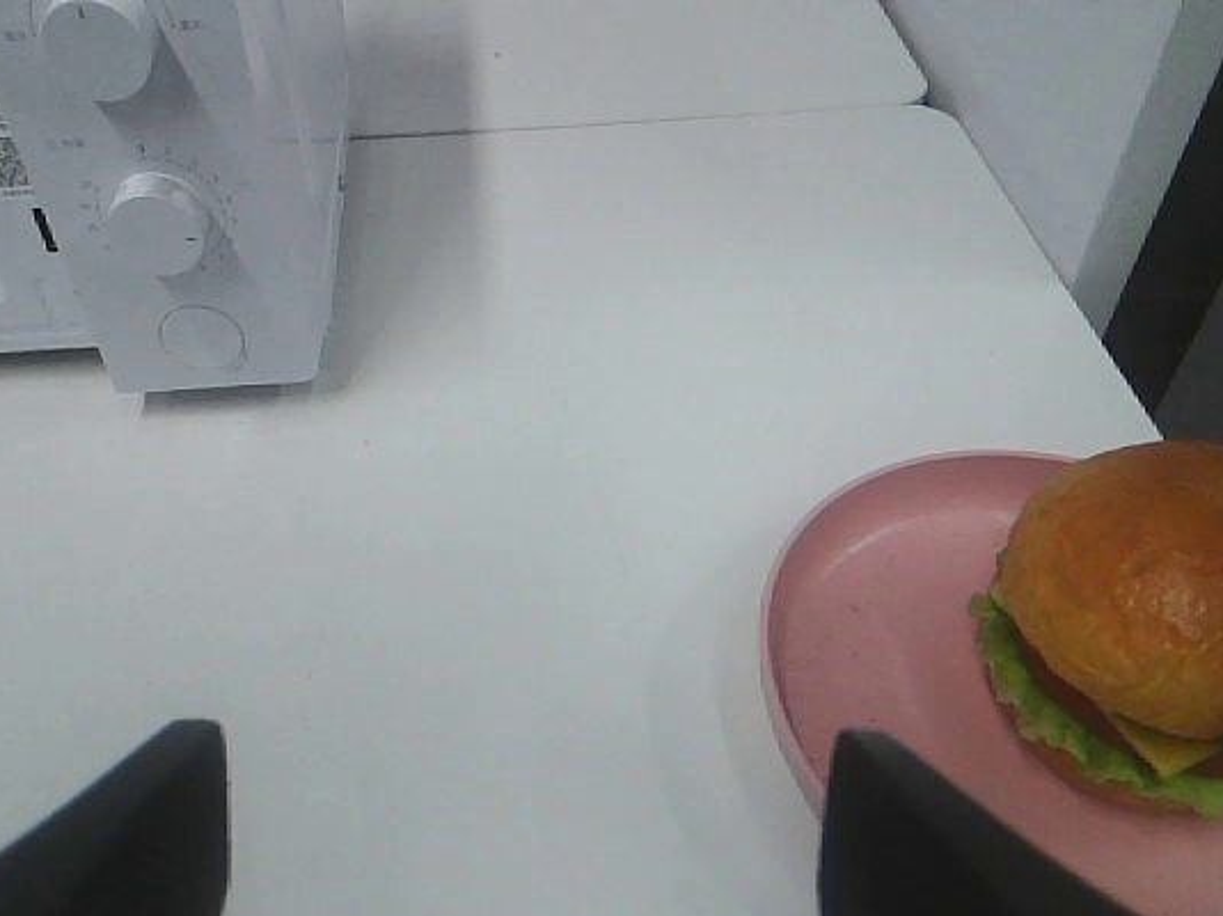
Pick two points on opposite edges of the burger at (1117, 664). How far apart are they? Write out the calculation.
Actual size ≈ 11.4 cm
Opposite edges: (1117, 449), (1117, 800)
Apparent size = 800 - 449 = 351 px
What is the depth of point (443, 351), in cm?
54.1
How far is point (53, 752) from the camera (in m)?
0.41
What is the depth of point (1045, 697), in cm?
38.1
